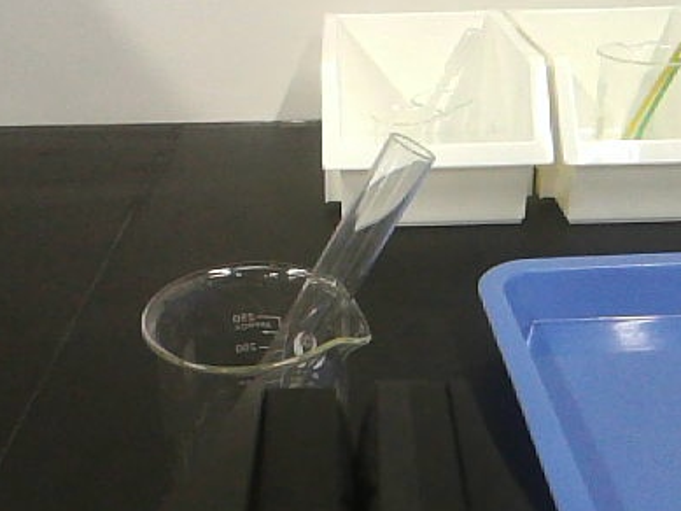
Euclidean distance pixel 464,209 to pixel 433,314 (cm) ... 12
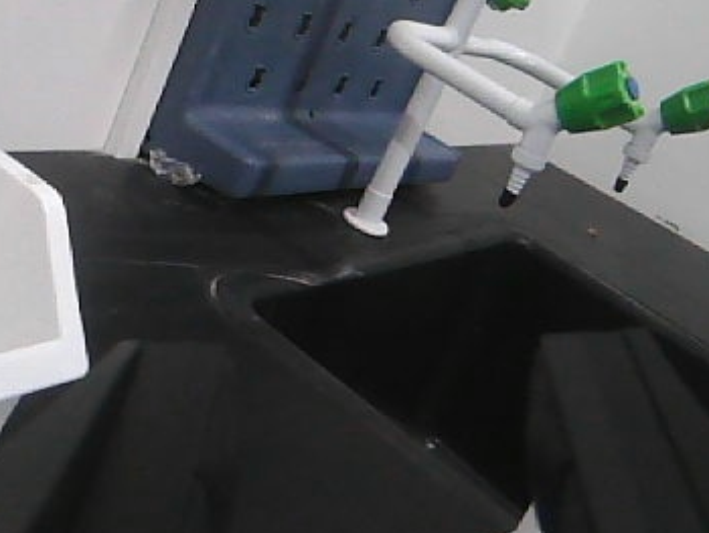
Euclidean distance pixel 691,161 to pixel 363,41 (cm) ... 64
